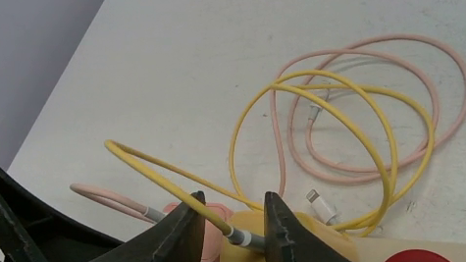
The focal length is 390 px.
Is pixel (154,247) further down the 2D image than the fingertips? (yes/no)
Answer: Yes
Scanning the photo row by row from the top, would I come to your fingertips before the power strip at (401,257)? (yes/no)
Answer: Yes
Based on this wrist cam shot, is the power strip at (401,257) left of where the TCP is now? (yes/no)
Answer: No
